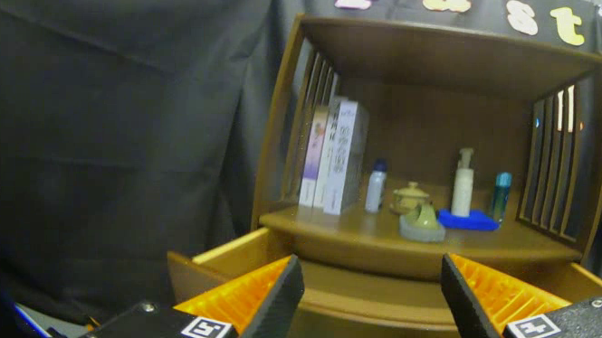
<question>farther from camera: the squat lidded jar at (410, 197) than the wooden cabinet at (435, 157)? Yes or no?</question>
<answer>No</answer>
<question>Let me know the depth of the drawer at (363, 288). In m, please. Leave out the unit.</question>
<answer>0.443</answer>
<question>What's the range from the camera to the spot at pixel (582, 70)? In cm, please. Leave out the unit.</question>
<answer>32.0</answer>
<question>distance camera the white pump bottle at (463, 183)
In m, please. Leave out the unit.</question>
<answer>0.598</answer>
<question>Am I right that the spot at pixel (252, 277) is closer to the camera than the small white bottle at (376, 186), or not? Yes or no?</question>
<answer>Yes</answer>
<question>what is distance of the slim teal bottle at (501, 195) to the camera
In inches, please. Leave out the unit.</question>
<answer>21.8</answer>
